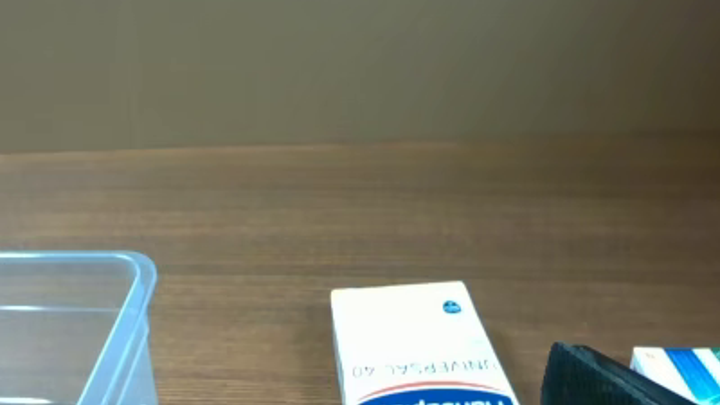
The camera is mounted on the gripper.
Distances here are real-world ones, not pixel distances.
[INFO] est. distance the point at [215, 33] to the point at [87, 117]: 0.174 m
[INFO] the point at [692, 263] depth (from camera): 0.454 m
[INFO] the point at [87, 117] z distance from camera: 0.598 m
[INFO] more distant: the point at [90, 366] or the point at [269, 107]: The point at [269, 107]
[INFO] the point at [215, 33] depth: 0.562 m
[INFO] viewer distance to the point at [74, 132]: 0.605 m
